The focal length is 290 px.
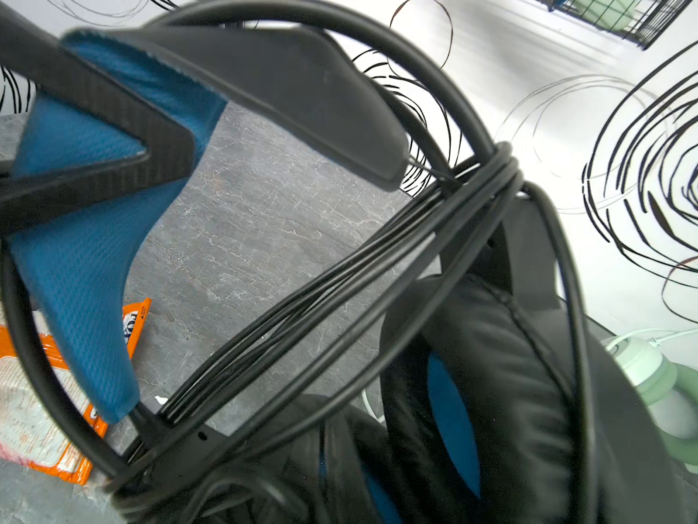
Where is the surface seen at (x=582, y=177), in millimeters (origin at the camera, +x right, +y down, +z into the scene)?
(360, -123, 495)

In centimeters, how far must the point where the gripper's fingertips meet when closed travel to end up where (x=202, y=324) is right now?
24.8

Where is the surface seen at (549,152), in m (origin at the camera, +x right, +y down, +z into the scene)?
(0.317, -0.164, 0.503)

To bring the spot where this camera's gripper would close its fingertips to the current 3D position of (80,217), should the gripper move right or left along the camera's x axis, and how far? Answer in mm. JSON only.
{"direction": "left", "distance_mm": 76}

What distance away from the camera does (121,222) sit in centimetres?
9.6

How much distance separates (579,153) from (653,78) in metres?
0.102

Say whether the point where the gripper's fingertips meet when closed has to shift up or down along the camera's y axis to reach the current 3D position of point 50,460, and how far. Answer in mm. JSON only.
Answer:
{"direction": "down", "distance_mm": 81}

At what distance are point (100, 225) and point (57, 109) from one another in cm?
3.4

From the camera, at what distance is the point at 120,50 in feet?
0.237

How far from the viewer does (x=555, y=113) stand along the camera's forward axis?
477 millimetres

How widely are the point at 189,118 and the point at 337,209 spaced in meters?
0.402

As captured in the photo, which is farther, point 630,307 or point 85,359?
point 630,307

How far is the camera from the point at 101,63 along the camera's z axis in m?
0.073

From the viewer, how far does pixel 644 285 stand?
515 millimetres

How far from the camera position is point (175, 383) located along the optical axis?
10.01 inches

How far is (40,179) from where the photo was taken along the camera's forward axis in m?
0.074

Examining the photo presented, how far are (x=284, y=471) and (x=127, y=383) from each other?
0.083 metres

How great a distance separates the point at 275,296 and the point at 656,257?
22.59 inches

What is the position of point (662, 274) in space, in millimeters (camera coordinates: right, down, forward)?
(474, 17, 498)

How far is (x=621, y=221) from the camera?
19.48 inches

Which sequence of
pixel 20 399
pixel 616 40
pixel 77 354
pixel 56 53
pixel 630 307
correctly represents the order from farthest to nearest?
pixel 630 307 > pixel 616 40 > pixel 20 399 > pixel 77 354 > pixel 56 53

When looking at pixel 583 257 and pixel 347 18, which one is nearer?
pixel 347 18

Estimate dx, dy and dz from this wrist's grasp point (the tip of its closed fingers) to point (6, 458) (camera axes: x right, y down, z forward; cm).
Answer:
(-22.8, 7.8, 8.6)

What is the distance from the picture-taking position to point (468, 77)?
0.512 meters

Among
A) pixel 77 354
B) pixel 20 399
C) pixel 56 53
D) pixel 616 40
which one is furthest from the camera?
pixel 616 40

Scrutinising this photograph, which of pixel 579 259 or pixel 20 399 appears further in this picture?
pixel 579 259
